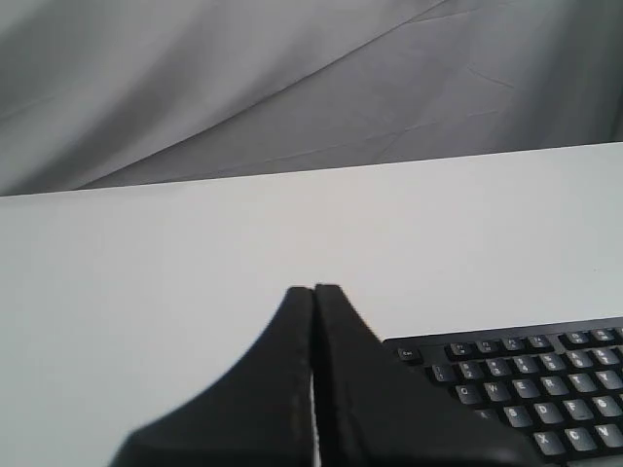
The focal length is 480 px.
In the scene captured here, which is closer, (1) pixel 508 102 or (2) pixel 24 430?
(2) pixel 24 430

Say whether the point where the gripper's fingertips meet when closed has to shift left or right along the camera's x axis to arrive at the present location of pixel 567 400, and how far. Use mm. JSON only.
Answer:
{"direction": "right", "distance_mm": 161}

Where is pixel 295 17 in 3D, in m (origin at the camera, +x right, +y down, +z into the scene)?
(-0.026, -0.358, 0.890)

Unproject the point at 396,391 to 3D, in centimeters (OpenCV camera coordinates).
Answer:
(1.2, 2.4, 6.6)

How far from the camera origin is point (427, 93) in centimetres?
102.4

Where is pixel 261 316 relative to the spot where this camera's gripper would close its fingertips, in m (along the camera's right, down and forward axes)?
(-0.043, 0.058, 0.291)

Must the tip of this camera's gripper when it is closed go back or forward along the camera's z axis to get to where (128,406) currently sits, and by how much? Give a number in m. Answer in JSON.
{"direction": "forward", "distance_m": 0.218}

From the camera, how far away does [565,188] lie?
1.859ft

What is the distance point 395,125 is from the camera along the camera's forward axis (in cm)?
105.0

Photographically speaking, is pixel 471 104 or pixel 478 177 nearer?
pixel 478 177

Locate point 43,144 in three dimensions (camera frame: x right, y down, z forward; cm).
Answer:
(-49.5, -12.6, 90.0)

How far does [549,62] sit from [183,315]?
93.5 cm

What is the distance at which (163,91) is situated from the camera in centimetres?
91.2

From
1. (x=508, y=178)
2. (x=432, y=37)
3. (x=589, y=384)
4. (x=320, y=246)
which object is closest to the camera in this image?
(x=589, y=384)

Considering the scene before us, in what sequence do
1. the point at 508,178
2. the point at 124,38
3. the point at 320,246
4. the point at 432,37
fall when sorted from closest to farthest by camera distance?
1. the point at 320,246
2. the point at 508,178
3. the point at 124,38
4. the point at 432,37

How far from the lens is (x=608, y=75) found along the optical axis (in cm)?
101.4

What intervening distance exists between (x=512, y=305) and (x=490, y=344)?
0.08 metres

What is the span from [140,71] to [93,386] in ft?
2.19

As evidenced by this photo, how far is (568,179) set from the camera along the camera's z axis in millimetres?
584

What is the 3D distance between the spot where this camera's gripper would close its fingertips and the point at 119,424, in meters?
0.27

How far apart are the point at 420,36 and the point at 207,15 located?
1.358 feet

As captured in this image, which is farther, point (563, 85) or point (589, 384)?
point (563, 85)

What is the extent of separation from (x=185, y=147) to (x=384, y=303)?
69.3 cm

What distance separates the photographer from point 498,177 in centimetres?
59.0

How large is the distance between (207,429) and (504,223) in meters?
0.50

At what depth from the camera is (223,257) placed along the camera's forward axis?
0.48 m

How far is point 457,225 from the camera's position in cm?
51.0
